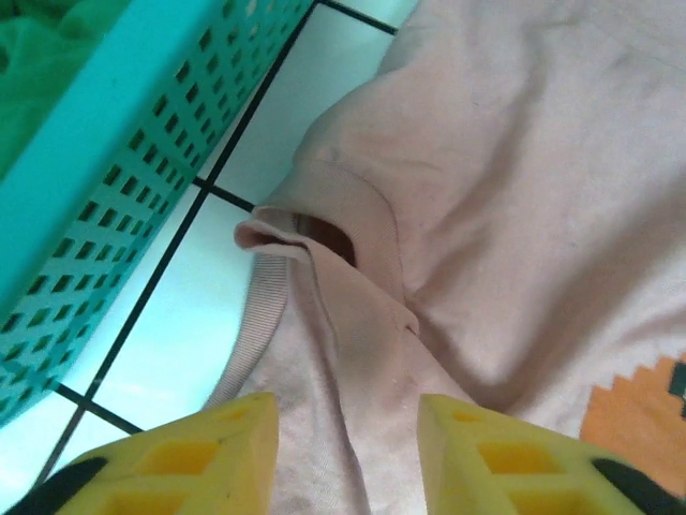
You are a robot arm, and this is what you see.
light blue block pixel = No light blue block in view.
the ribbed collar at (268,290) z distance from camera = 17.3 cm.
the spot at (628,225) z distance from camera = 17.3 cm.
the spot at (224,230) to the spot at (662,430) dist = 18.8 cm.
